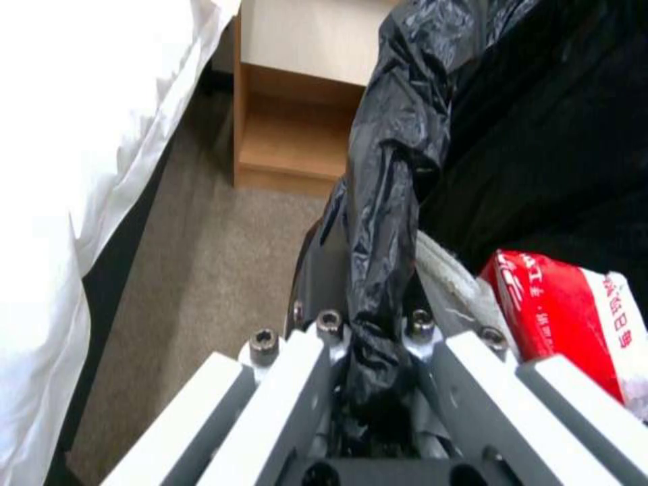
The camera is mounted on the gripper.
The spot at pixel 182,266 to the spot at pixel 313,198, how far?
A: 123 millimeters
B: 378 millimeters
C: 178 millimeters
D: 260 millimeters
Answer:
B: 378 millimeters
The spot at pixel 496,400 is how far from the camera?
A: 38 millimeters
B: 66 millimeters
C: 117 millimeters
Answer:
B: 66 millimeters
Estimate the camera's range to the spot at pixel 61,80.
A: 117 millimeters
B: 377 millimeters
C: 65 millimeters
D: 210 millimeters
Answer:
D: 210 millimeters
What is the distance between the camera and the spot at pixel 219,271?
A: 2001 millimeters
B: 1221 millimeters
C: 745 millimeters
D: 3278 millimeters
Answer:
C: 745 millimeters
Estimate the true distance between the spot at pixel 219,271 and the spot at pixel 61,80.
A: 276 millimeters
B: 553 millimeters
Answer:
B: 553 millimeters
